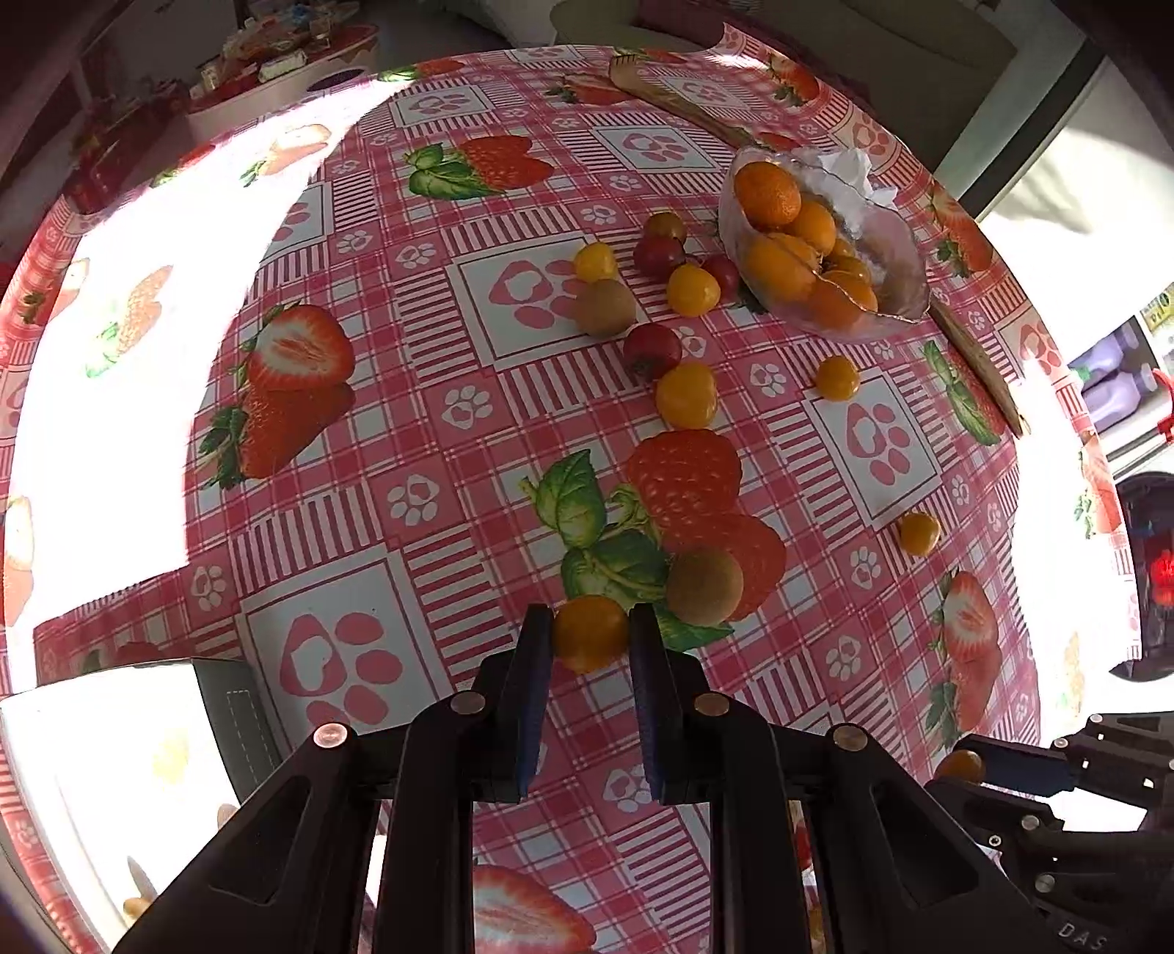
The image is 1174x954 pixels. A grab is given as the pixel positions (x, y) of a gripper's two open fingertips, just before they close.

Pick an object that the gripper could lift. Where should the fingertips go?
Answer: [[790, 347], [866, 429]]

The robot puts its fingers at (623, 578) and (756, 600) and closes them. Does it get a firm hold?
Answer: Yes

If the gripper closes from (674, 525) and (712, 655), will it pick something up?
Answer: Yes

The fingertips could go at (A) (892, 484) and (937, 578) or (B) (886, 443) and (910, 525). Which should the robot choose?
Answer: A

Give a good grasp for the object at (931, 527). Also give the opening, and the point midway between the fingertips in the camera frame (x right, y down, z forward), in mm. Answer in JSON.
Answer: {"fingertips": [[900, 494], [922, 579]], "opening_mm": 42, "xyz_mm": [149, 17, 172]}

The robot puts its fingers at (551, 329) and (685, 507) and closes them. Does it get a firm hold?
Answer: No

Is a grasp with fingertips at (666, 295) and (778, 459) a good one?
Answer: No

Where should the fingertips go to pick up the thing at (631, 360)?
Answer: [[605, 307], [732, 476]]

